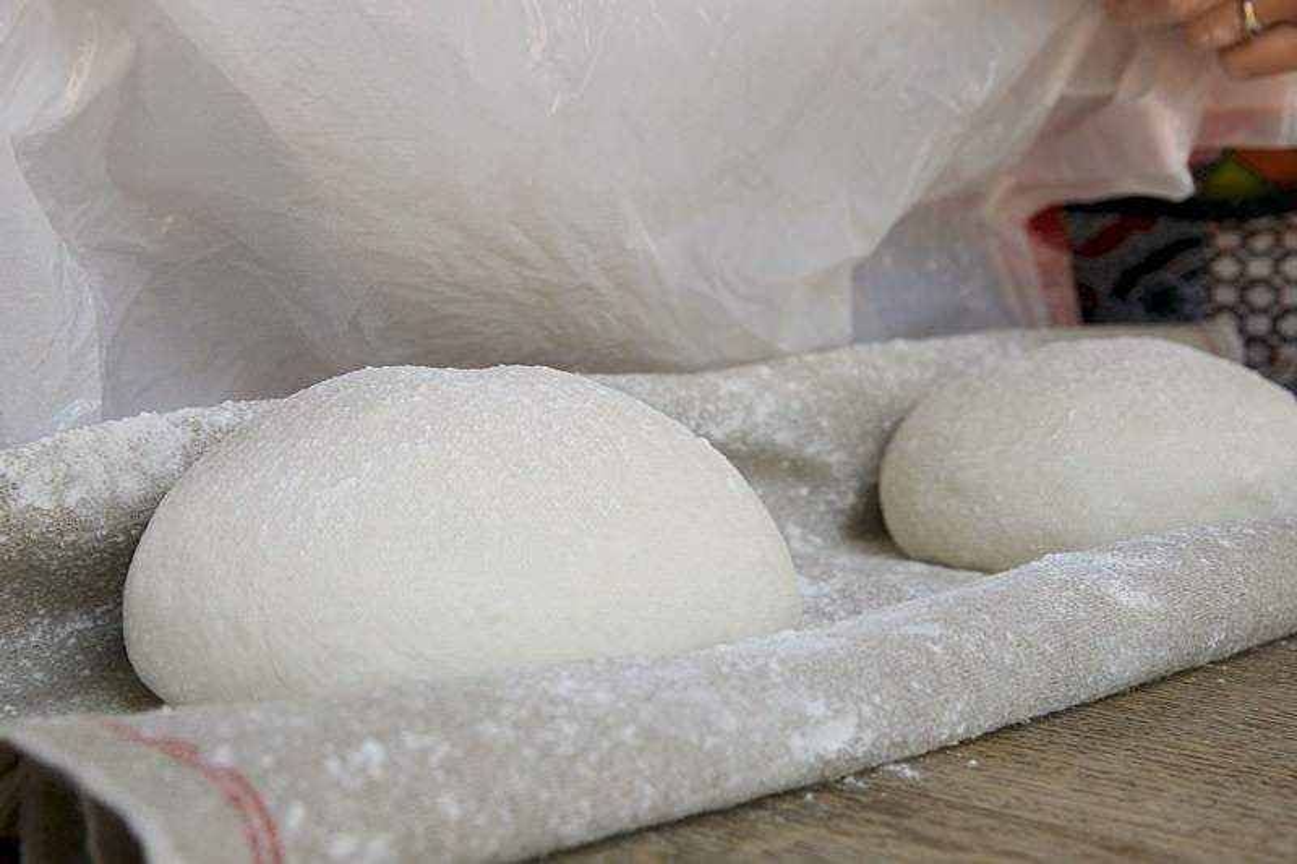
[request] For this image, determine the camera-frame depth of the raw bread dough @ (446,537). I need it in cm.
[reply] 62.8 cm.
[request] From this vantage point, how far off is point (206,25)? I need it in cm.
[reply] 69.6 cm.
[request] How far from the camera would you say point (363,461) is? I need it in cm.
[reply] 64.8 cm.
